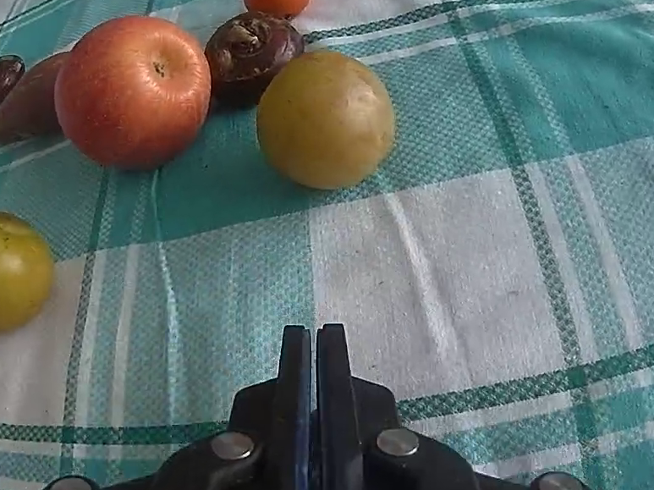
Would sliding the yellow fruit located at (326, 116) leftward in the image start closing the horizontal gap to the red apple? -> yes
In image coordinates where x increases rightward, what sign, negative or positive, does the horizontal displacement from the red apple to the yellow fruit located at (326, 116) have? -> positive
